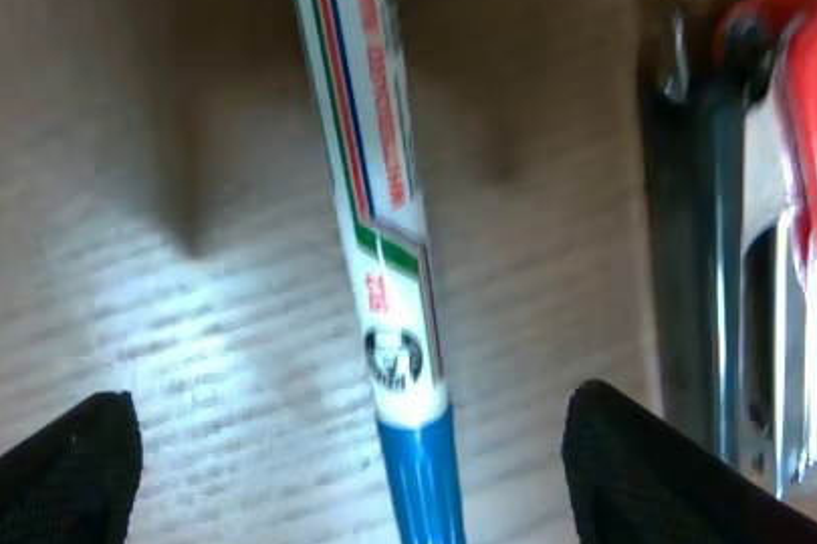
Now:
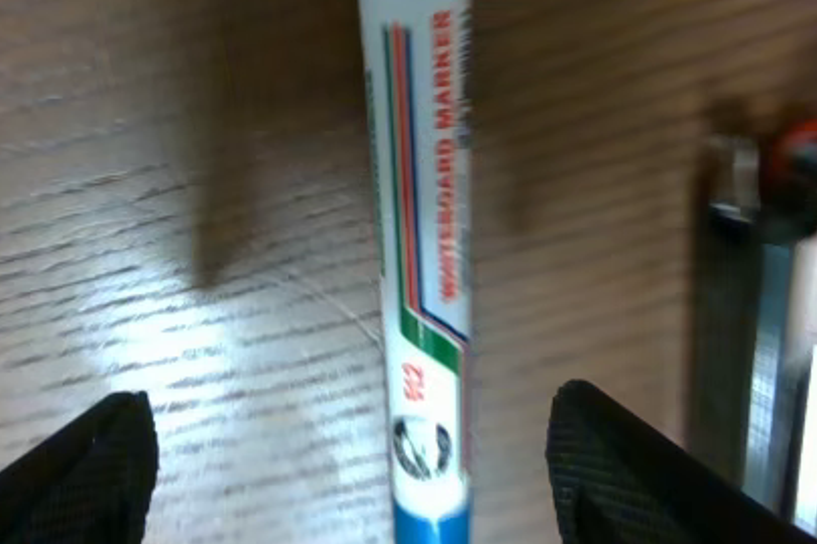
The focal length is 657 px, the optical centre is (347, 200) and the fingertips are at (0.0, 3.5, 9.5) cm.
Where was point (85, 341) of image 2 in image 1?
[60, 291]
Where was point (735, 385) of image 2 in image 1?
[698, 265]
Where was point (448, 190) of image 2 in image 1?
[385, 96]
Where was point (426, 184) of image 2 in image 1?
[362, 92]
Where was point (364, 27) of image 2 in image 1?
out of view
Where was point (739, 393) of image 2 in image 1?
[703, 273]
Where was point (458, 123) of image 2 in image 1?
[386, 26]
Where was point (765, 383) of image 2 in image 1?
[727, 259]
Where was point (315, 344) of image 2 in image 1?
[286, 272]
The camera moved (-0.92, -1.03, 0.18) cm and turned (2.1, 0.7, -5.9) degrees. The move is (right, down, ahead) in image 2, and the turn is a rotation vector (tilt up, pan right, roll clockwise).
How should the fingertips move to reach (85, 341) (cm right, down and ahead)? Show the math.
In image 1: (60, 291)
Lens distortion: small
With the camera's turn undone = (60, 291) rotated by (-2.1, -0.7, 5.9) degrees = (40, 285)
Shift in y = 285 - 341 = -56 px
Pixels from centre = 285 - 200 = 85 px
Depth = (focal length * move down - pixels from centre * move ahead) / shift = (657 * (-1.03) - 85 * 0.18) / (-56) = (-676.71 - 15.3) / (-56) = -692.01 / (-56) = 12.4 cm
Right of the camera = (x - centre x) * depth / focal length = (85 - 347) * 12.4 / 657 = -4.9 cm
Down from the camera = (y - centre y) * depth / focal length = (341 - 200) * 12.4 / 657 = 2.7 cm
Offset = (right, down, depth) - fingertips = (-4.9, 2.7, 12.4) - (0.0, 3.5, 9.5) = (-4.9, -0.8, 2.9) cm
If I closed now, would that point be between the fingertips? no
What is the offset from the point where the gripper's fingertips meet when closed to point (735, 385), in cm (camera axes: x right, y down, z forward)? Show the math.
In image 1: (698, 265)
Lens distortion: small
With the camera's turn undone = (698, 265) rotated by (-2.1, -0.7, 5.9) degrees = (680, 324)
Shift in y = 324 - 385 = -61 px
Pixels from centre = 324 - 200 = 124 px
Depth = (focal length * move down - pixels from centre * move ahead) / shift = (657 * (-1.03) - 124 * 0.18) / (-61) = (-676.71 - 22.32) / (-61) = -699.03 / (-61) = 11.5 cm
Right of the camera = (x - centre x) * depth / focal length = (735 - 347) * 11.5 / 657 = 6.8 cm
Down from the camera = (y - centre y) * depth / focal length = (385 - 200) * 11.5 / 657 = 3.2 cm
Offset = (right, down, depth) - fingertips = (6.8, 3.2, 11.5) - (0.0, 3.5, 9.5) = (6.8, -0.3, 2.0) cm
If I closed now, would that point be between the fingertips? no
